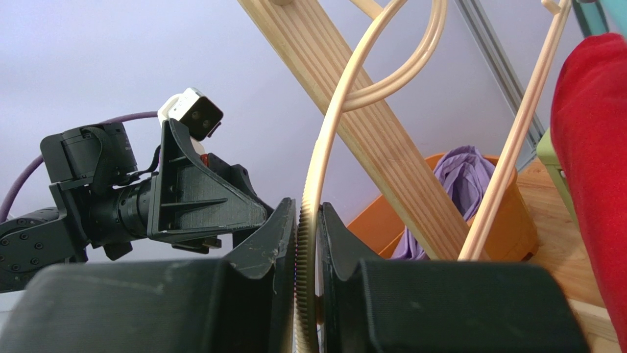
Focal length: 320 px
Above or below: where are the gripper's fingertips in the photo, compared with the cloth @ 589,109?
Below.
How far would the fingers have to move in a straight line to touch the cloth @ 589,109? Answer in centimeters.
16.6 cm.
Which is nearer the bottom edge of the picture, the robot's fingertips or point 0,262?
Point 0,262.
